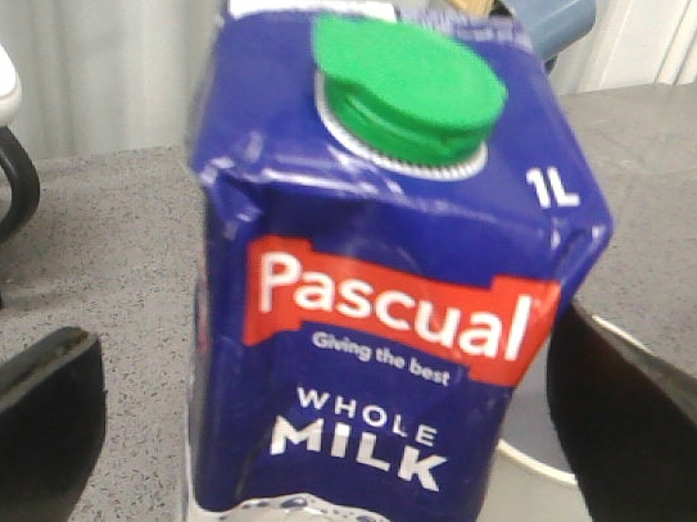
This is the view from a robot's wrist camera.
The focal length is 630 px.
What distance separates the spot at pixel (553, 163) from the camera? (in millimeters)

That's 110 mm.

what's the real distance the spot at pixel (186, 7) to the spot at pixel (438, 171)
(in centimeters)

Approximately 46.5 cm.

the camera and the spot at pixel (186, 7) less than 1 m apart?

Yes.

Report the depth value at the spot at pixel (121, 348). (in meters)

0.330 m.

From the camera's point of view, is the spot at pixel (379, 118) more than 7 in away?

No.

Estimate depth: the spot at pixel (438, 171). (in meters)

Estimated at 0.102 m.

